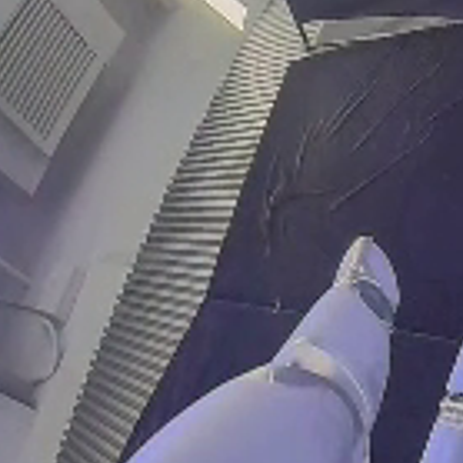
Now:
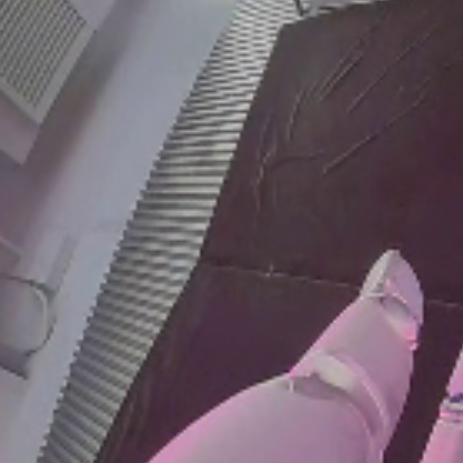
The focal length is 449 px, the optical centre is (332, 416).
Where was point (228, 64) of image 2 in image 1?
[236, 100]
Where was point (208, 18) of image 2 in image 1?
[216, 53]
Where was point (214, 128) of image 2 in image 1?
[222, 163]
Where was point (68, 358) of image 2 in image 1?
[76, 389]
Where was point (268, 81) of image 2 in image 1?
[275, 117]
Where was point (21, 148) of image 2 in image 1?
[31, 179]
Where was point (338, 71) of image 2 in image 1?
[344, 108]
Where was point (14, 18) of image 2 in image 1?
[26, 50]
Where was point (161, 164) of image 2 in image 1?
[170, 198]
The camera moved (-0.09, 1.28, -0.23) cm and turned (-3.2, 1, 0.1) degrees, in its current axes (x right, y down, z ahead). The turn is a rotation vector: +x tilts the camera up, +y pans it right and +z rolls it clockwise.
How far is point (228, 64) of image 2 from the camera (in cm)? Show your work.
Same point in image 1: (236, 100)
Lens distortion: too large to triangulate
Depth ≈ 158.1 cm
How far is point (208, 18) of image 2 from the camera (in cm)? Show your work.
Same point in image 1: (216, 53)
Lens distortion: too large to triangulate
Depth ≈ 183.5 cm
